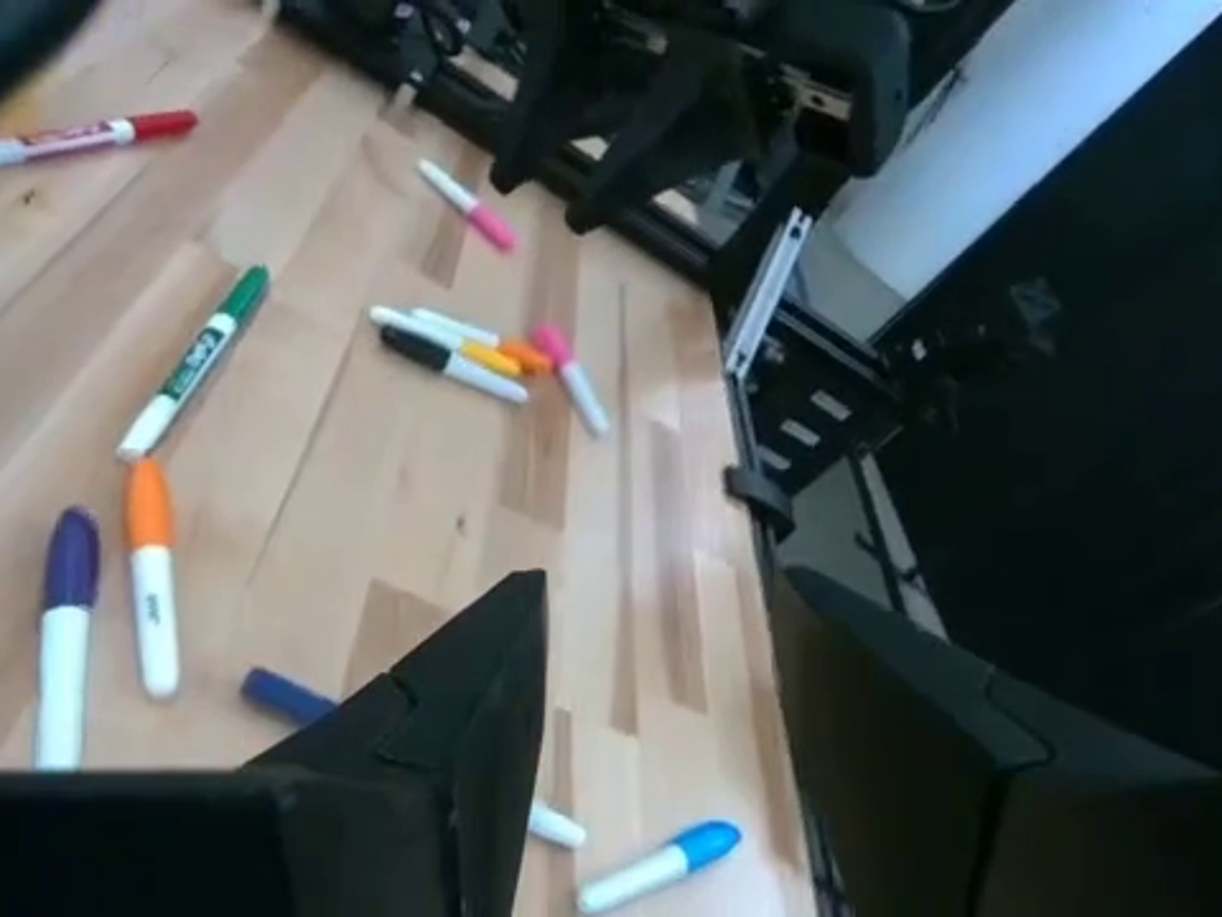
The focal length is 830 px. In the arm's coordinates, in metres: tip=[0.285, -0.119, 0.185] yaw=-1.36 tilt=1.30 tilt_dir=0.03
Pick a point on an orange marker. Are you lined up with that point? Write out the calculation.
Orange marker: pixel (148, 531)
Spot straight below the gripper: below the picture
Offset right in the picture ≈ -0.077 m
Offset up in the picture ≈ 0.131 m
Picture right, in the arm's axes = (cos(yaw), sin(yaw)) = (cos(-1.36), sin(-1.36)) = (0.209, -0.978)
Picture up, in the arm's axes = (-sin(yaw), cos(yaw)) = (0.978, 0.209)
Move = offset right × picture right + offset up × picture up = -0.077 × (0.209, -0.978) + 0.131 × (0.978, 0.209) = (0.112, 0.103) m
Target = tip + move = (0.285, -0.119) + (0.112, 0.103) = (0.397, -0.016) m
Length of the move = √(0.112² + 0.103²) = 0.152 m
Lined up (within 0.02 m)? 0.152 ≥ 0.02, so no
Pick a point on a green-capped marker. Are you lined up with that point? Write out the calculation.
Green-capped marker: pixel (245, 296)
Spot straight below the gripper: below the picture
Offset right in the picture ≈ -0.095 m
Offset up in the picture ≈ 0.273 m
Picture right, in the arm's axes = (cos(yaw), sin(yaw)) = (cos(-1.36), sin(-1.36)) = (0.209, -0.978)
Picture up, in the arm's axes = (-sin(yaw), cos(yaw)) = (0.978, 0.209)
Move = offset right × picture right + offset up × picture up = -0.095 × (0.209, -0.978) + 0.273 × (0.978, 0.209) = (0.247, 0.150) m
Target = tip + move = (0.285, -0.119) + (0.247, 0.150) = (0.532, 0.031) m
Length of the move = √(0.247² + 0.150²) = 0.289 m
Lined up (within 0.02 m)? 0.289 ≥ 0.02, so no
